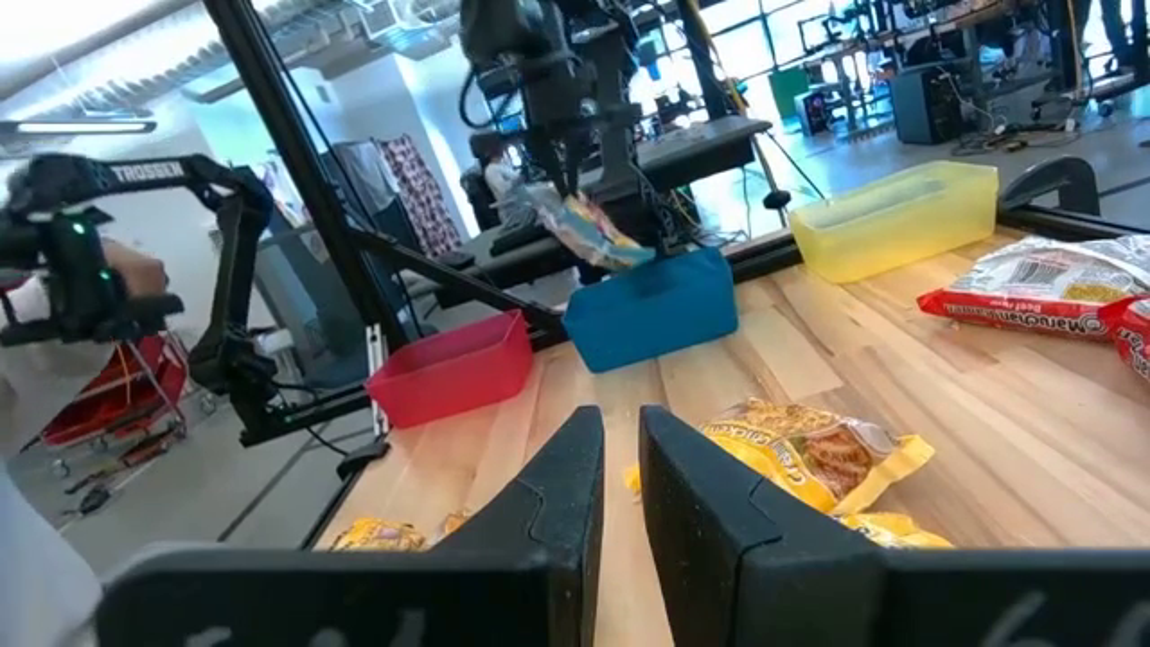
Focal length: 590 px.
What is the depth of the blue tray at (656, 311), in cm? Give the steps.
Actual size ≈ 17.2 cm
Edge pixels: (570, 334), (732, 285)
Size in the image = √((732 - 570)² + (334 - 285)²) = 169 px
Distance from the camera = focal length × actual size / size in the image = 590 × 17.2 / 169 = 60.0 cm
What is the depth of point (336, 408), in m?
0.83
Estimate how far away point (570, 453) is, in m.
0.08
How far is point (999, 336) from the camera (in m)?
0.43
